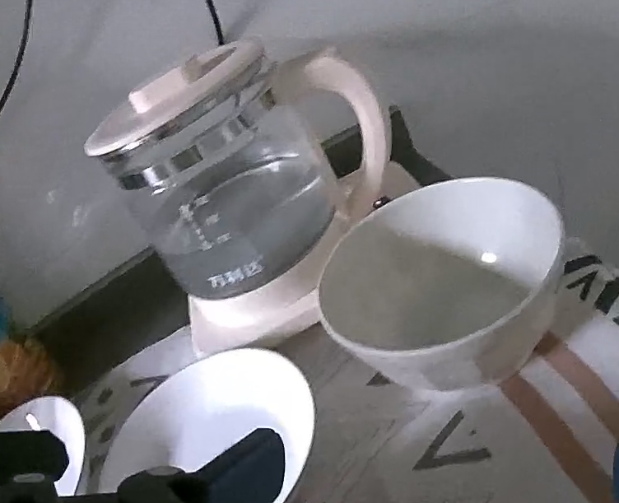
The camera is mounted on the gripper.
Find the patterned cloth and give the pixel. (594, 408)
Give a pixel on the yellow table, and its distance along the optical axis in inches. No yellow table visible
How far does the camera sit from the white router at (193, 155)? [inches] No white router visible
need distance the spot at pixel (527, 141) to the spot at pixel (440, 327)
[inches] Approx. 15.3 inches
